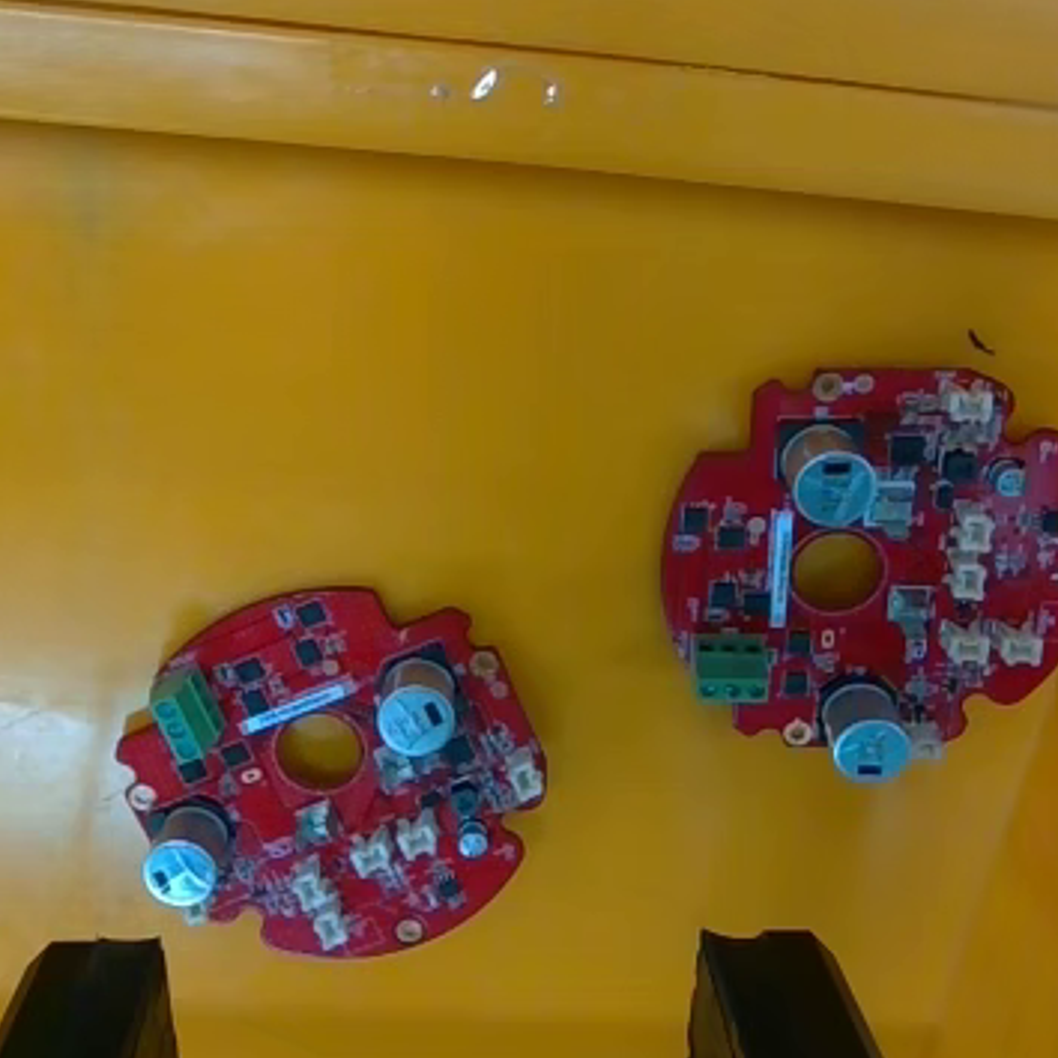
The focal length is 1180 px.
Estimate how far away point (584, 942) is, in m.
0.297
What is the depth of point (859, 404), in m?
0.236
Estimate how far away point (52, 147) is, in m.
0.220
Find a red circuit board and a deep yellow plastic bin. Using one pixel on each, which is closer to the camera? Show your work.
Red circuit board: pixel (291, 856), depth ≈ 26.7 cm
Deep yellow plastic bin: pixel (147, 121), depth ≈ 15.8 cm
Compare the depths: 15.8 < 26.7
Answer: deep yellow plastic bin
